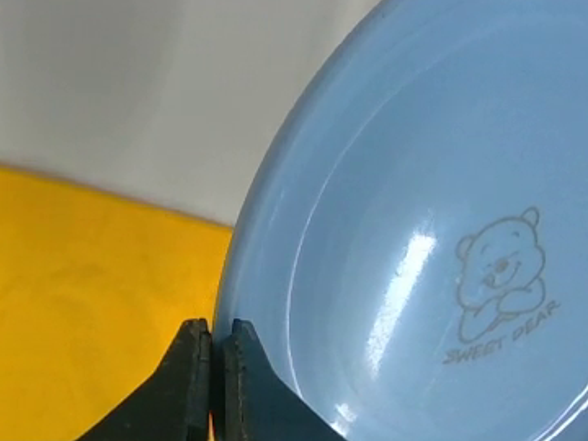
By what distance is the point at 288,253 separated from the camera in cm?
14.7

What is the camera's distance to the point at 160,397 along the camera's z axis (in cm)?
9.4

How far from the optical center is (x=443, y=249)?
0.17 meters

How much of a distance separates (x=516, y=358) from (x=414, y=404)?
1.51 inches

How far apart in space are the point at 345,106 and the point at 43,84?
0.544 feet

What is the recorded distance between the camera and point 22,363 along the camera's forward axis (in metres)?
0.28

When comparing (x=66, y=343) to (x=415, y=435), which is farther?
(x=66, y=343)

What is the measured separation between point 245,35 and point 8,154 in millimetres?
139

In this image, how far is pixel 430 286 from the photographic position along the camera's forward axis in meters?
0.18

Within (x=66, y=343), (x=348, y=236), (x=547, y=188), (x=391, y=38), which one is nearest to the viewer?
(x=391, y=38)

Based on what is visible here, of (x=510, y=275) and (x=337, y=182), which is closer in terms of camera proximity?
(x=337, y=182)

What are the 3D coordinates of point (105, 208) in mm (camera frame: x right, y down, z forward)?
(-89, -6, 293)

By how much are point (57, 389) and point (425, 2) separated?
24.9cm

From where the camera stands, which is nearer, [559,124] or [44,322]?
[559,124]

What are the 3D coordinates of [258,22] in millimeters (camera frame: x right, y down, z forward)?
(-19, -102, 336)

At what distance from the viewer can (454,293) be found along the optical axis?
0.18 metres

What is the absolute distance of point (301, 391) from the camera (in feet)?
0.52

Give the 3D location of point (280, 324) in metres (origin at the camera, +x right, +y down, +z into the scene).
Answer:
(-0.003, 0.025, 0.151)

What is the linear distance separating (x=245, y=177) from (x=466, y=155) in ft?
0.67

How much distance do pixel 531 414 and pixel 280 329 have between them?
110 mm

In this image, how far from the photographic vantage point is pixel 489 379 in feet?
0.66

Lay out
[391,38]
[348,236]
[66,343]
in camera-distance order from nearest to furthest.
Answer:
[391,38], [348,236], [66,343]

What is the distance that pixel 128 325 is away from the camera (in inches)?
12.62
